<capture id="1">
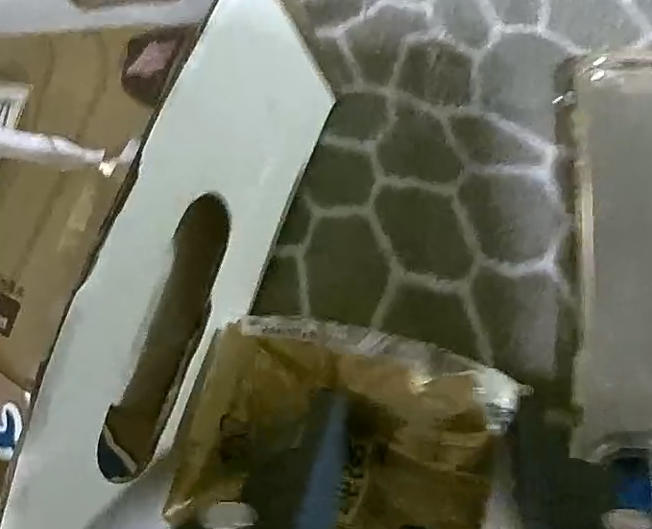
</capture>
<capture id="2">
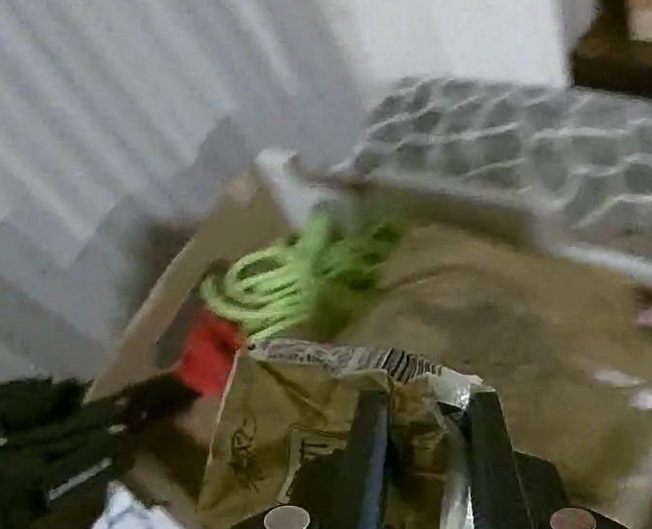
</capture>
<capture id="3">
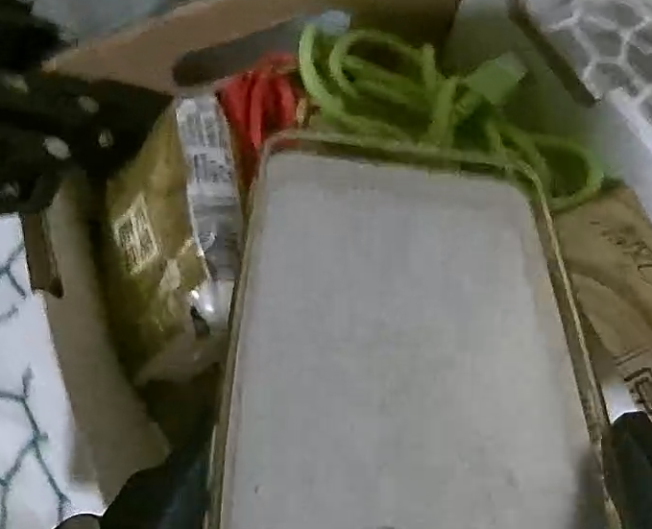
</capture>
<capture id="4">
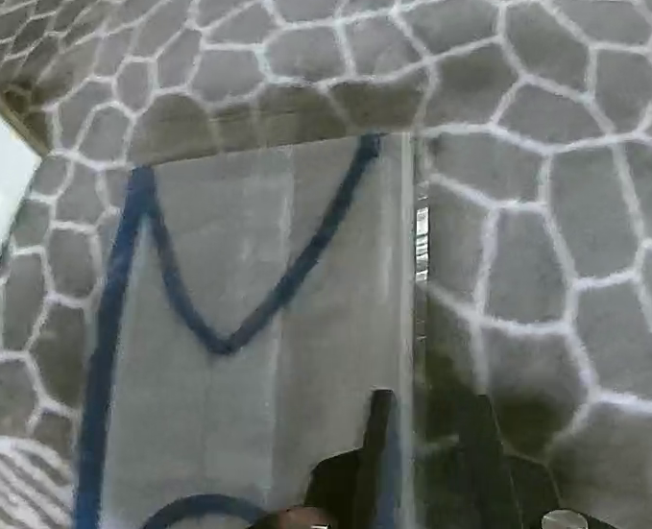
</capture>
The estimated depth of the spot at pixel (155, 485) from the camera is 14.6 centimeters.
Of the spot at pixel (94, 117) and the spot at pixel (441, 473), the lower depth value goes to the spot at pixel (441, 473).
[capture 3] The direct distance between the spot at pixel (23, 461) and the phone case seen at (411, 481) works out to 14.4 centimeters.
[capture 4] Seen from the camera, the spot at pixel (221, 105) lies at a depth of 20.4 centimeters.
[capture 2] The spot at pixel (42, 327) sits 48.2 centimeters from the camera.
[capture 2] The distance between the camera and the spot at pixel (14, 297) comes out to 45.5 centimeters.
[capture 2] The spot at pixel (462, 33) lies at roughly 45.4 centimeters from the camera.
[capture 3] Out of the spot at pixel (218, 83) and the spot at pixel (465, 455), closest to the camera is the spot at pixel (465, 455).
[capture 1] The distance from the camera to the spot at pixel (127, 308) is 11.6 centimeters.
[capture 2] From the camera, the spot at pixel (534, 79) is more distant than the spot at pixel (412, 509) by 41.7 centimeters.
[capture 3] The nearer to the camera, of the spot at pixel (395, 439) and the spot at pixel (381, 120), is the spot at pixel (395, 439).
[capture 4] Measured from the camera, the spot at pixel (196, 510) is 14.0 centimeters away.
